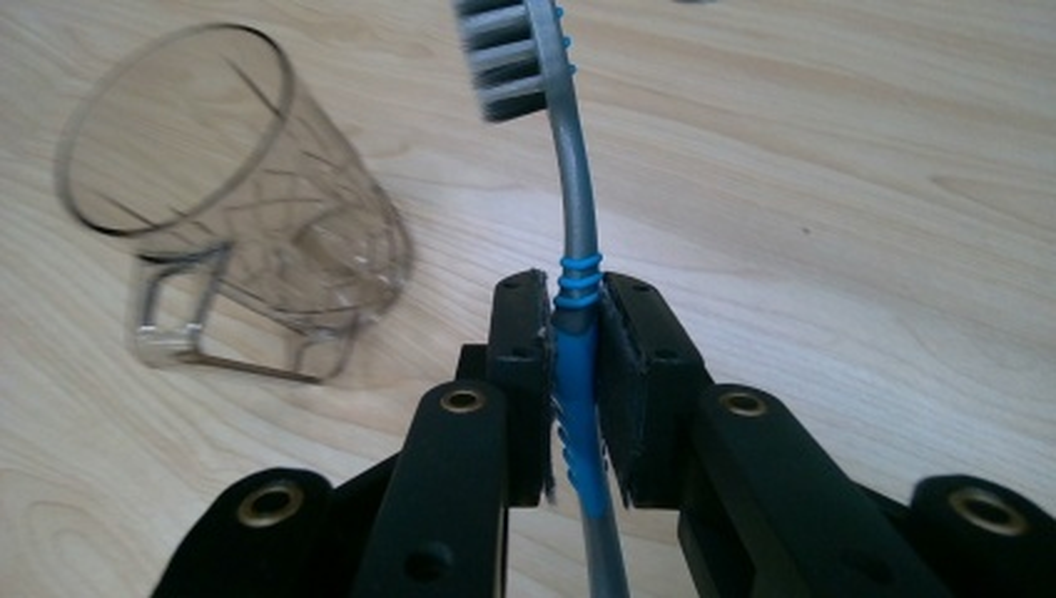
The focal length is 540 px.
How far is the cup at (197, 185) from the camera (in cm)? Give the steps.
Real size ≈ 13.0 cm
Edges: (117, 71), (331, 374)
Size in the image = √((331 − 117)² + (374 − 71)²) = 371 px
Depth = focal length × real size / size in the image = 540 × 13.0 / 371 = 18.9 cm
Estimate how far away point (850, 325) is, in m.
0.195
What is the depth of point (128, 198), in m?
0.181
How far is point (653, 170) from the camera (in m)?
0.236
